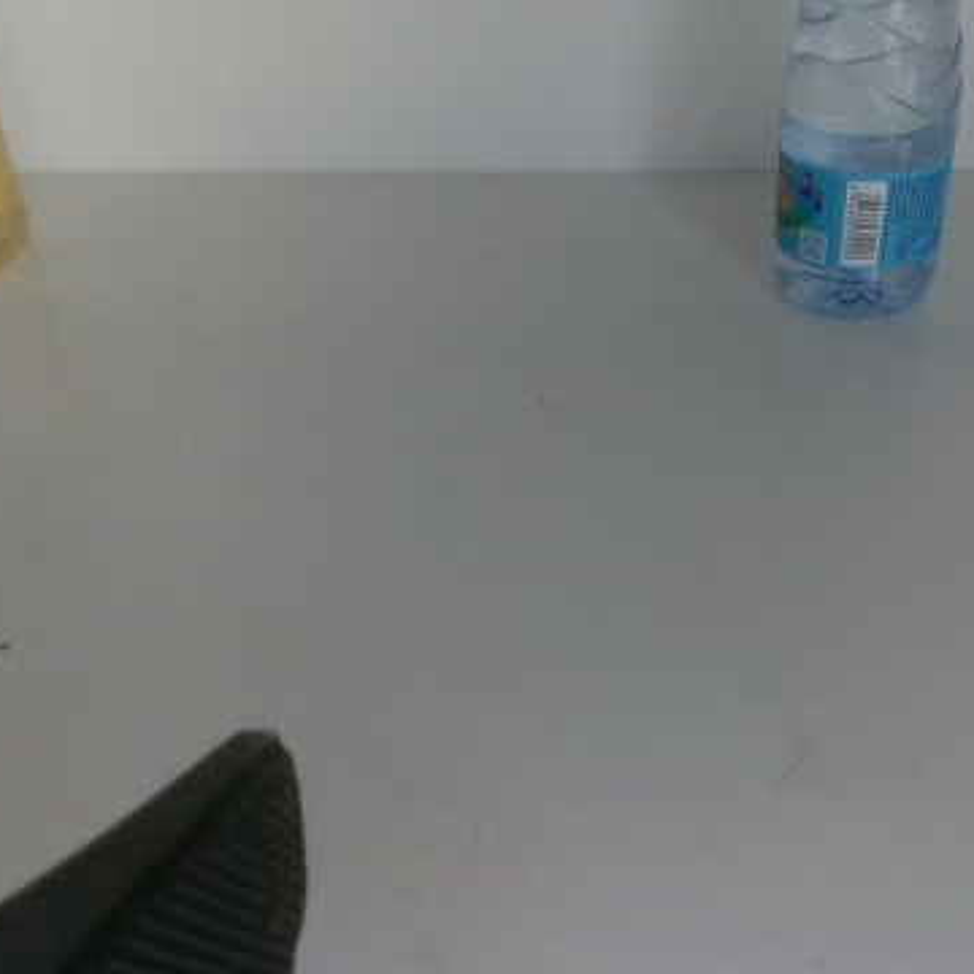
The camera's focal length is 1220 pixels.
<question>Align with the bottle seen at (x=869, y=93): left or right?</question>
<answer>Right</answer>
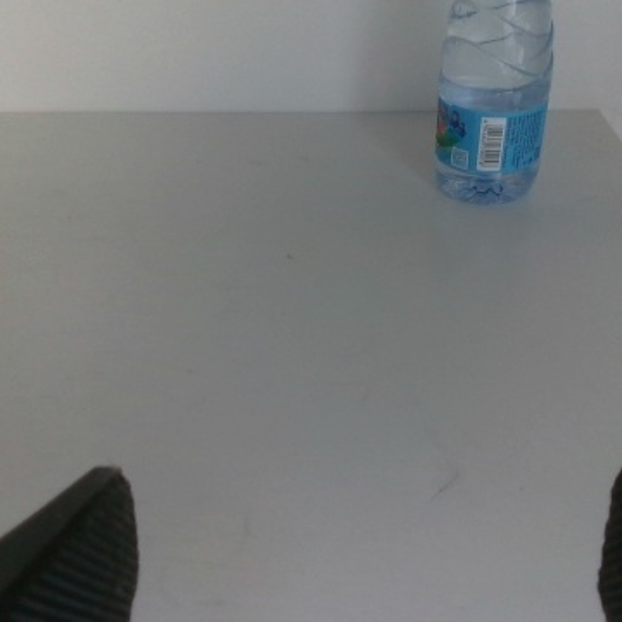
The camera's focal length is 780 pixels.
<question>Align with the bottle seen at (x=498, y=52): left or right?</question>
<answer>Right</answer>
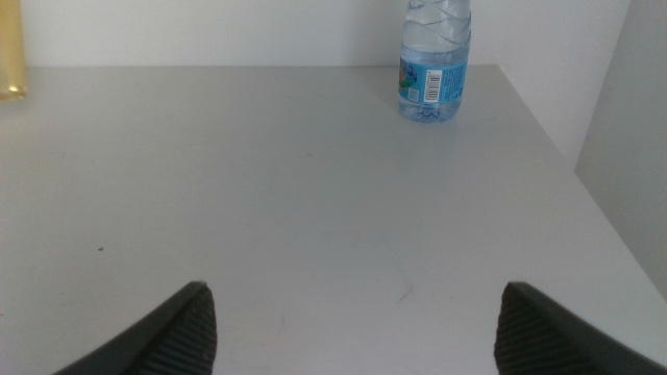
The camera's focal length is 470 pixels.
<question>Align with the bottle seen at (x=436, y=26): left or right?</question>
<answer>Right</answer>
